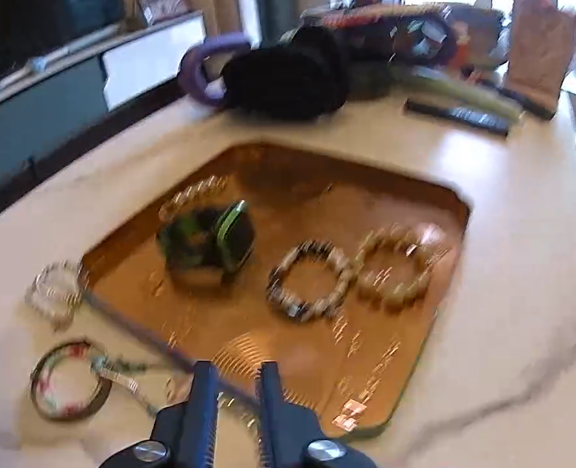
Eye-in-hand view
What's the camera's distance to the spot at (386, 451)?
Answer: Somewhere near 7.2 in.
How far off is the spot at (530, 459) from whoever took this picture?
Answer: 6.6 in or so.
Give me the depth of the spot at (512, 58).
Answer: About 24.7 in from the camera.
